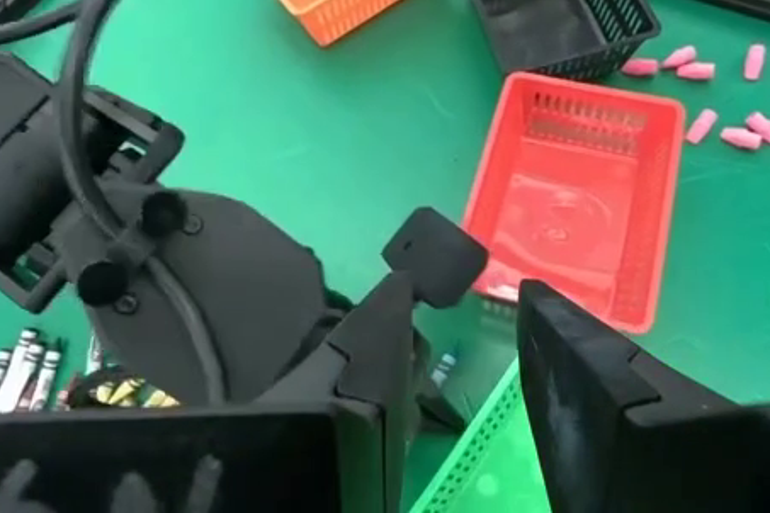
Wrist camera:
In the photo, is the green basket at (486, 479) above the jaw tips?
no

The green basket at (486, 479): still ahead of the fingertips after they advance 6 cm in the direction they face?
yes

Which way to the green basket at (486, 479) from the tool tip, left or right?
right

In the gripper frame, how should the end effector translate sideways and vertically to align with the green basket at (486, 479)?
3.2 cm to the right, then 19.9 cm down

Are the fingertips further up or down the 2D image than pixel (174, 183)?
down

